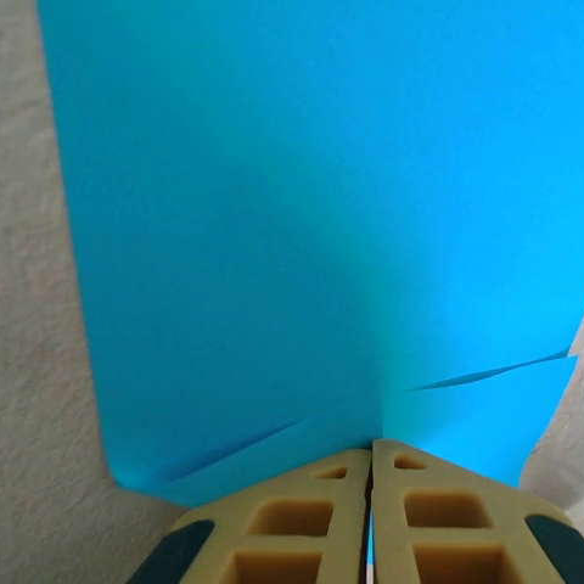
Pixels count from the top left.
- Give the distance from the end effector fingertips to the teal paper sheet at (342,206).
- About 54 mm.
